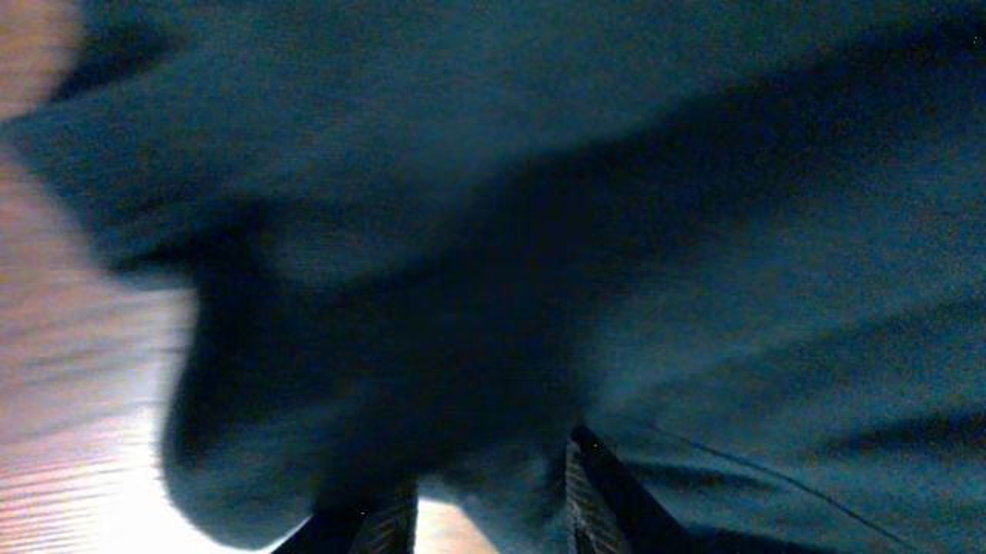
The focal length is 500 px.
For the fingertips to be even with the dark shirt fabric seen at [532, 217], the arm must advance 1.4 centimetres.
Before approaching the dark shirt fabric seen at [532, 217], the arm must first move 0.8 centimetres right and 4.3 centimetres up.
